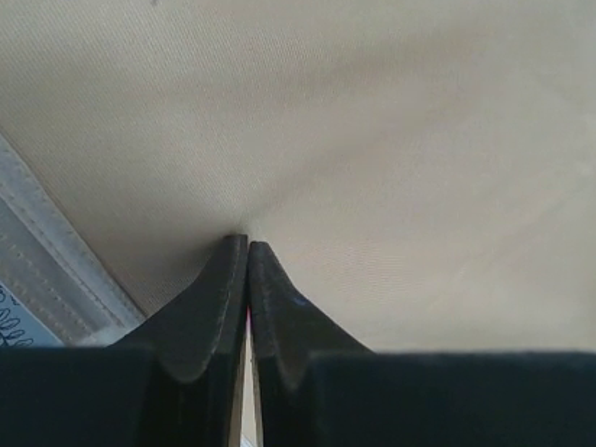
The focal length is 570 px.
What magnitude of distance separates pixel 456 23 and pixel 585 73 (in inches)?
3.18

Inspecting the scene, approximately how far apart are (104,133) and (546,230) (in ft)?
0.709

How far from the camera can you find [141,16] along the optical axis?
0.341ft

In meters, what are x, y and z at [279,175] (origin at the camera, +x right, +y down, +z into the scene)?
(-0.005, -0.013, 0.149)

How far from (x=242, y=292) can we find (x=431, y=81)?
91 mm

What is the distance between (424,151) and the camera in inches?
7.10

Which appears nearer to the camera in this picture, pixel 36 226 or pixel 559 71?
pixel 36 226

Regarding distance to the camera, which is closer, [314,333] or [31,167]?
[314,333]

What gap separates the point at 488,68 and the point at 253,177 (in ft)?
0.277

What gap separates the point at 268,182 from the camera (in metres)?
0.148

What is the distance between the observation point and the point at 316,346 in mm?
81

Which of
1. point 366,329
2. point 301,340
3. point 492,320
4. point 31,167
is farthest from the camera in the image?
point 492,320

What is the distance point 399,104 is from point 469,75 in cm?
2.8

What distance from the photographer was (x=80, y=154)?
0.112 meters

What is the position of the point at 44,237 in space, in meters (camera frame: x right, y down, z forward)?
(-0.054, 0.003, 0.117)

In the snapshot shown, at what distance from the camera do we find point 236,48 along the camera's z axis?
0.120m

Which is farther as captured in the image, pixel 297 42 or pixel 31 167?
pixel 297 42

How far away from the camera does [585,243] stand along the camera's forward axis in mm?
300

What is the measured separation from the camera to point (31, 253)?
11.7cm

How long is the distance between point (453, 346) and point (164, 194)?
0.626ft

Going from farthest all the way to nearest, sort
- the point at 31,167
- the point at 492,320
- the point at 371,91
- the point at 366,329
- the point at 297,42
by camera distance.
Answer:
the point at 492,320, the point at 366,329, the point at 371,91, the point at 297,42, the point at 31,167

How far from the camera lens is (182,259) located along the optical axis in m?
0.145

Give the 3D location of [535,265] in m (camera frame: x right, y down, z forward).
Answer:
(0.113, 0.019, 0.281)
